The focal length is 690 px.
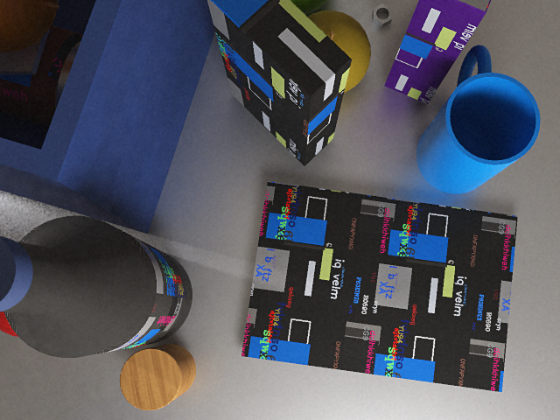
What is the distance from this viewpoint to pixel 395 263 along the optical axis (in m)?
0.55

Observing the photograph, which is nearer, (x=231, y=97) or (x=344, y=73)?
(x=344, y=73)

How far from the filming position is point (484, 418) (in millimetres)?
537

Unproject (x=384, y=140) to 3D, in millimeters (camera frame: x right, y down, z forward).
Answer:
(88, -58, 573)

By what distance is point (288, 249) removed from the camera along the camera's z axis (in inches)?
21.67

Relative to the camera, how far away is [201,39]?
0.55 meters

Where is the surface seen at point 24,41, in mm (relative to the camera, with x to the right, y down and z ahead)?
(-169, -112, 462)

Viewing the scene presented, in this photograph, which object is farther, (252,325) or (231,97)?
(231,97)

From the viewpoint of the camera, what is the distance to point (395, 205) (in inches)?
21.84

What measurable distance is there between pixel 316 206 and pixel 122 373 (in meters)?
0.20

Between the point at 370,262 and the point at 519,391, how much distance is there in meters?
0.16

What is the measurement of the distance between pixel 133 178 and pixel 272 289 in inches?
5.67

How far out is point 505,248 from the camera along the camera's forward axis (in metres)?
0.55

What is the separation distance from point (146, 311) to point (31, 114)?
0.22 m

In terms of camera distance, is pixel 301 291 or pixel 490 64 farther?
pixel 301 291

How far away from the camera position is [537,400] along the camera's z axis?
53.8 cm

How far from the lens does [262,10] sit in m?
0.40
